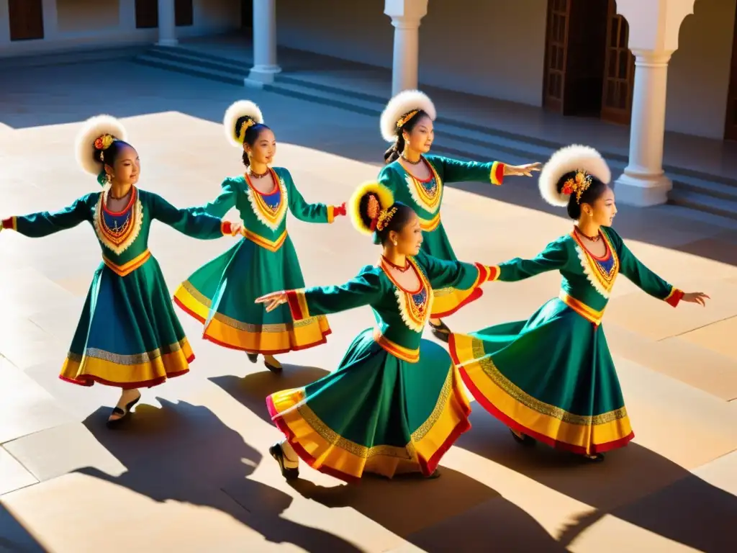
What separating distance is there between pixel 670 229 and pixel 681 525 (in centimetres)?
530

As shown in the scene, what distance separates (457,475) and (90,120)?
2723mm

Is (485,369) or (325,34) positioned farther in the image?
(325,34)

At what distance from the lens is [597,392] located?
558 centimetres

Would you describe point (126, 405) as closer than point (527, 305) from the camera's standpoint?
Yes

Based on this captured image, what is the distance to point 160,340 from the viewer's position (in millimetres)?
6051

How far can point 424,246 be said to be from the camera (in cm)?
710

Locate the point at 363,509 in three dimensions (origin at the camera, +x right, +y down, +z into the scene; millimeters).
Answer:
(-25, 1068, 5219)

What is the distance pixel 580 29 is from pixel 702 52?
6.29 ft

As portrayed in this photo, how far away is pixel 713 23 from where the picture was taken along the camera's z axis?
12805 mm

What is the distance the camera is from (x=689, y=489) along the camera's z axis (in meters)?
5.47

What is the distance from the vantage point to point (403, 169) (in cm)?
703

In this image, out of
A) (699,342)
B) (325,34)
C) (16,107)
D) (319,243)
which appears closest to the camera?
(699,342)

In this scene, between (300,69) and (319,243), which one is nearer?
(319,243)

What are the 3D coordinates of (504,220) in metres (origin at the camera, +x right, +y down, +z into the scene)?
(1.23, -0.50, 10.25)

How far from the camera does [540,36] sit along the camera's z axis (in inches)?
584

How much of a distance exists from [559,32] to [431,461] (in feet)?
33.6

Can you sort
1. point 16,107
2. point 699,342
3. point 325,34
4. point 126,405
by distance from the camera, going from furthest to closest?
point 325,34 > point 16,107 > point 699,342 > point 126,405

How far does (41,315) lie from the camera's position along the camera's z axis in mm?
7707

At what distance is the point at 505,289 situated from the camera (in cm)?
845

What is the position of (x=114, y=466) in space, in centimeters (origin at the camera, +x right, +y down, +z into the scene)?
(-126, 94, 562)

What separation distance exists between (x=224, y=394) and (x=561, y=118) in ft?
28.9

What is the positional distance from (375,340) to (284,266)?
1.54 m
